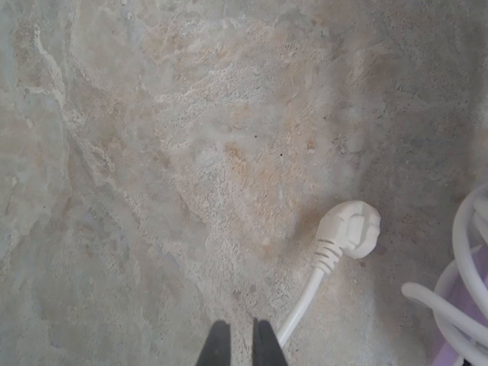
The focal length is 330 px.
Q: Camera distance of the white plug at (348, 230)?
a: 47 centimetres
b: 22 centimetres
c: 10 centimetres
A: b
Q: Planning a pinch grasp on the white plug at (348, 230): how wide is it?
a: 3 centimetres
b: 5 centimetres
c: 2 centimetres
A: b
